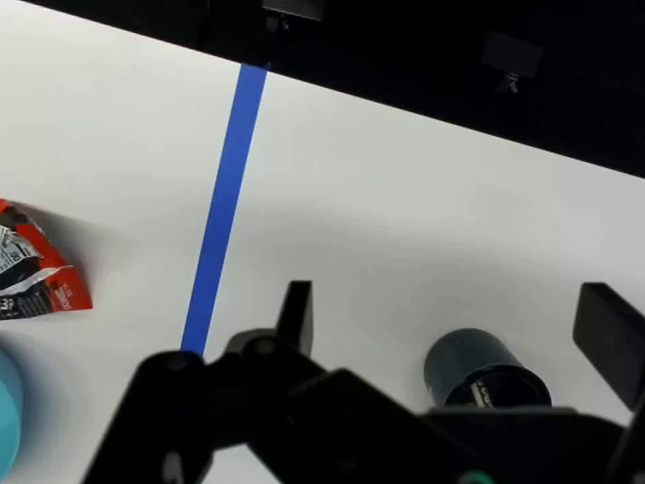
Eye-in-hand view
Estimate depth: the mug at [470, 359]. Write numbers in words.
Four hundred sixty-three millimetres.
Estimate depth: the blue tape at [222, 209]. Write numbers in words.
Four hundred eighty-two millimetres.
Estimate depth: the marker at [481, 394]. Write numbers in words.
Four hundred sixty-six millimetres.
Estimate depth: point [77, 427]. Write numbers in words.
Five hundred thirty-one millimetres.
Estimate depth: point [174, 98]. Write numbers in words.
Four hundred fifty-seven millimetres.
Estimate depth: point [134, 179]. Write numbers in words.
Four hundred seventy-three millimetres.
